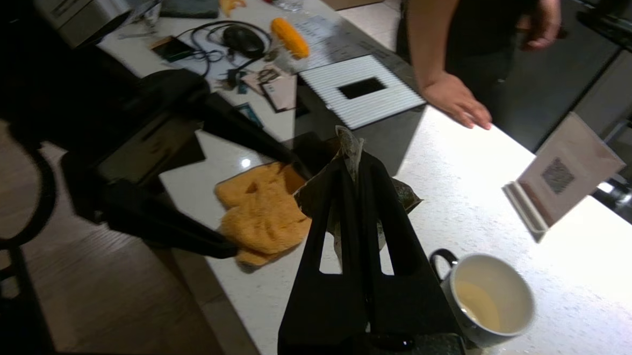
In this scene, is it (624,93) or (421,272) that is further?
(624,93)

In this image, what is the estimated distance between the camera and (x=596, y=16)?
1027mm

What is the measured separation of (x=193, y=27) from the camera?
0.81 metres

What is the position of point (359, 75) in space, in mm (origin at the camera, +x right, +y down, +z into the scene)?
(63, -147, 493)

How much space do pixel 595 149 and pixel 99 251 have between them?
60.16 inches

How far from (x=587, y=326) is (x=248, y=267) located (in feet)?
1.48

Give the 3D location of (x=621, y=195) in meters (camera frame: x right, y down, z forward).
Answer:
(0.987, 0.058, 1.068)

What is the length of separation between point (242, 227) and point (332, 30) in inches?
24.38

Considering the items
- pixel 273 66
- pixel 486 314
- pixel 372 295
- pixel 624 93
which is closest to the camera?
pixel 372 295

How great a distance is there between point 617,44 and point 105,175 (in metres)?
1.43

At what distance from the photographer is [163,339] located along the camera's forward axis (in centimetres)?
115.3

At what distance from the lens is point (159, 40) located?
2.500 feet

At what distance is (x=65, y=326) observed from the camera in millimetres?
1162

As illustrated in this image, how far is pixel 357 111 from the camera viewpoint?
441 mm

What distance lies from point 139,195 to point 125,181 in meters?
0.01

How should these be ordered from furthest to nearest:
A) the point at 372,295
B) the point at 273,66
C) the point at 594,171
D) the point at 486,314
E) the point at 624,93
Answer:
the point at 624,93, the point at 273,66, the point at 594,171, the point at 486,314, the point at 372,295

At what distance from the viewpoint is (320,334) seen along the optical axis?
67mm

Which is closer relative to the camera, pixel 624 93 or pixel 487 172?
pixel 487 172

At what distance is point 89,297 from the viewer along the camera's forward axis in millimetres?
1225

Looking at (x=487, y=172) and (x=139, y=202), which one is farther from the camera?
(x=487, y=172)

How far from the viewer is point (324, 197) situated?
0.11m

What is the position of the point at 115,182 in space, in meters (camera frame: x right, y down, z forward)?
(-0.109, 0.003, 0.189)

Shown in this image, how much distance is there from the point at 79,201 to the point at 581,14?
1.40 metres
